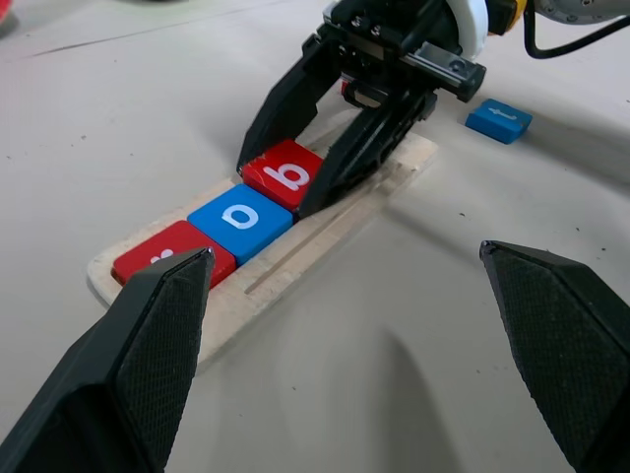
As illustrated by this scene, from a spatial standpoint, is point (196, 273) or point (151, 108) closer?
point (196, 273)

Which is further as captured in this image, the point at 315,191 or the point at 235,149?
the point at 235,149

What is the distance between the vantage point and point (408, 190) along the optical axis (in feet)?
0.61

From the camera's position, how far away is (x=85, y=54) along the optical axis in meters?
0.26

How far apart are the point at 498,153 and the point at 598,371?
0.598ft

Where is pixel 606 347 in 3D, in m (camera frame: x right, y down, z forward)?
(0.047, 0.017, 0.061)

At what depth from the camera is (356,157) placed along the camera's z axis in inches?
6.37

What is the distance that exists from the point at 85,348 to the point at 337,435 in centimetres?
7.3

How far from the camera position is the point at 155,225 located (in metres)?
0.15

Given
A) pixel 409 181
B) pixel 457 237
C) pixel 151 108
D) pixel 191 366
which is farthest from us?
pixel 151 108

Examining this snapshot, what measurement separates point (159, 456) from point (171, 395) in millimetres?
10

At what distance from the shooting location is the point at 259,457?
0.328 ft

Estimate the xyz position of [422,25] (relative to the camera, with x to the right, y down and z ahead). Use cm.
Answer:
(4.4, -8.7, 15.5)

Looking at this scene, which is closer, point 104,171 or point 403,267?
point 403,267

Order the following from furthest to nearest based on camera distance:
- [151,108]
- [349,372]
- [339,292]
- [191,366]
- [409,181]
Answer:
1. [151,108]
2. [409,181]
3. [339,292]
4. [349,372]
5. [191,366]

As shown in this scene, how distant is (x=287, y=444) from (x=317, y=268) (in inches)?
2.49

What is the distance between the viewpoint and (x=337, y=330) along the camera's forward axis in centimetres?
13.0

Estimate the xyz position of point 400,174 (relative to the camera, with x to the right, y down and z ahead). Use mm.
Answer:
(42, -31, 189)

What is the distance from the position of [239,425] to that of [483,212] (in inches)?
5.54

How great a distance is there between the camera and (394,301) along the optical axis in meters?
0.14

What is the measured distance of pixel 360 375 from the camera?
119 millimetres

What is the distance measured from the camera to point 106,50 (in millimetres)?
268

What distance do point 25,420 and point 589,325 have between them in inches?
3.44
